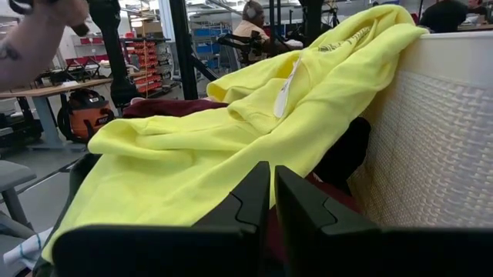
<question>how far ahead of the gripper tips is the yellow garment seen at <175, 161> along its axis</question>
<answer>Approx. 0.091 metres.</answer>
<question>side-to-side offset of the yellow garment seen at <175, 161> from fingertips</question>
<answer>Should be 0.069 metres left.</answer>
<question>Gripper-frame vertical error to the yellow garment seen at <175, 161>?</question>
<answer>It's 0.034 metres down in the gripper's frame.</answer>
